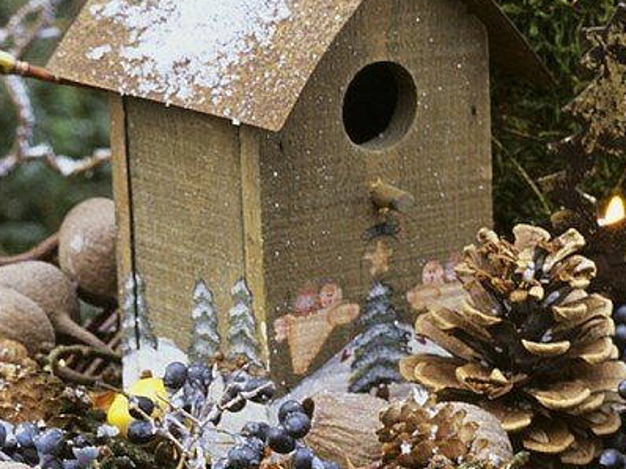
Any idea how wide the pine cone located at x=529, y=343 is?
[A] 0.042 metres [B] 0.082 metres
[B]
